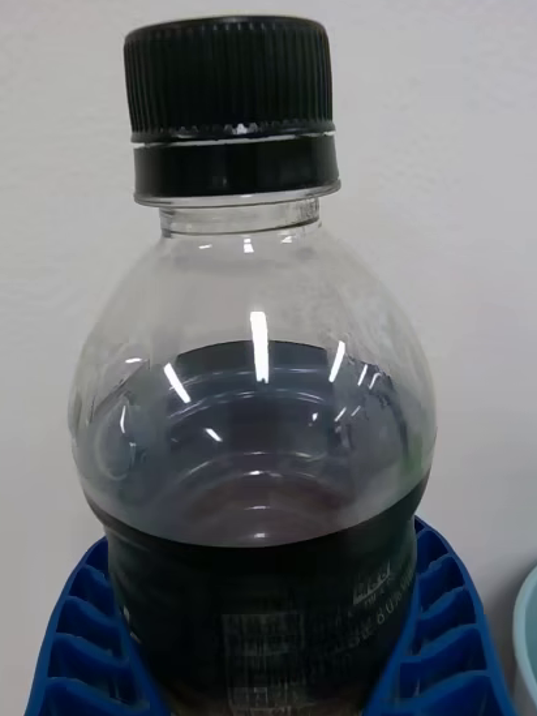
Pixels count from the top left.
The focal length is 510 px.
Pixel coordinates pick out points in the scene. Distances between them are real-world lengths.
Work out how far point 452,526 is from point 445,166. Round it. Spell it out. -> seven inches
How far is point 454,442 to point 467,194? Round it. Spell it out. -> four inches
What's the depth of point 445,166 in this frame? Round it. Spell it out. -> seven inches
